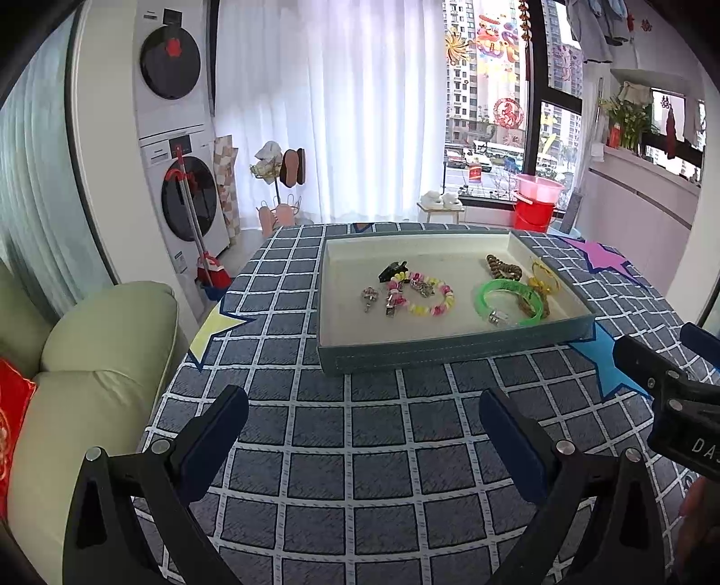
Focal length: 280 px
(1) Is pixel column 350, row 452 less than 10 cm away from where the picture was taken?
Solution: Nope.
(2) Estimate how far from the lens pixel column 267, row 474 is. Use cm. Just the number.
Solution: 16
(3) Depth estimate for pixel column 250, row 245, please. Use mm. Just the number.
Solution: 1778
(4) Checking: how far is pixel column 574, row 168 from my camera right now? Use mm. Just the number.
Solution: 1515
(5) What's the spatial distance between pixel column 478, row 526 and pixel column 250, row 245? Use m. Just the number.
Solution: 1.95
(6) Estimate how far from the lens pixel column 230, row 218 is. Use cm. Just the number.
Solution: 169
